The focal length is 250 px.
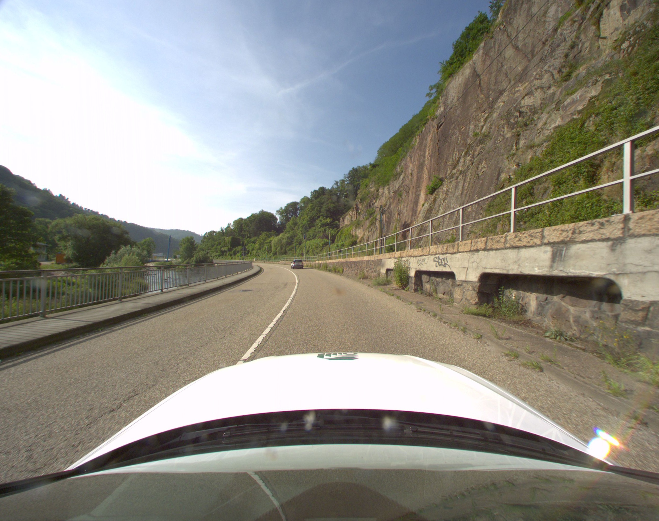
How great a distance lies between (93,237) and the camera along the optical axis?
6685 cm

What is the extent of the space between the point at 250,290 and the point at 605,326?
1315 cm

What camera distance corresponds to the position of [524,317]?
17.6 ft

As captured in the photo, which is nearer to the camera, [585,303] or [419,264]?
[585,303]

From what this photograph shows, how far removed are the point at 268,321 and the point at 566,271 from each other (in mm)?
6187

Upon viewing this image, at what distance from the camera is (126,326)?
249 inches

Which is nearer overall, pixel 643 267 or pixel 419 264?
pixel 643 267

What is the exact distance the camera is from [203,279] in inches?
620

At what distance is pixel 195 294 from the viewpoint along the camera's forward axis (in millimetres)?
11163

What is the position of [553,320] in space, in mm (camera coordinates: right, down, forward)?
(4194, 1152, 4722)

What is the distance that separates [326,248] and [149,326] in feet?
200

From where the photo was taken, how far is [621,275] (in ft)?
10.8

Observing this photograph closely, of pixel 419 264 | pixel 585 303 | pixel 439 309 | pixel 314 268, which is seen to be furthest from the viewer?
pixel 314 268

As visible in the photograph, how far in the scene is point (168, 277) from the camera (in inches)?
461

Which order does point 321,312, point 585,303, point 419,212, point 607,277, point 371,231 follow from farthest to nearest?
point 371,231, point 419,212, point 321,312, point 585,303, point 607,277

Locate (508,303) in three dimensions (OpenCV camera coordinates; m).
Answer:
(4.08, 1.04, 5.78)

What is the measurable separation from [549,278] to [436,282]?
4.24 m

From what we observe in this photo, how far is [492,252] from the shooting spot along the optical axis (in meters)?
5.81

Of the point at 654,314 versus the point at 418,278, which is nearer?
the point at 654,314

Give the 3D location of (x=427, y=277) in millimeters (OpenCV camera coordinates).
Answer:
(3675, 728, 9720)

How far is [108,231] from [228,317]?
8926cm

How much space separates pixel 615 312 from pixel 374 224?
43739mm

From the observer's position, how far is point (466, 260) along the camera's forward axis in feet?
22.2
